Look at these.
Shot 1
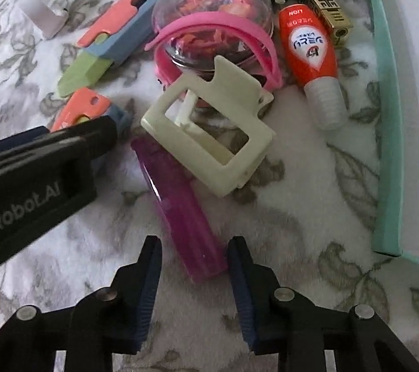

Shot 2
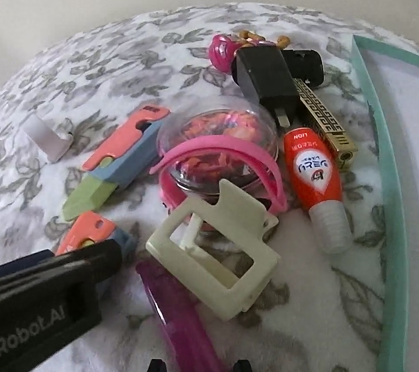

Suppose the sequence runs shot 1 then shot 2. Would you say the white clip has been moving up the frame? No.
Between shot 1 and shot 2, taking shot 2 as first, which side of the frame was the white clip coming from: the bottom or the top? The bottom.
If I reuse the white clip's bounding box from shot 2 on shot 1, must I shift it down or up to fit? Up.
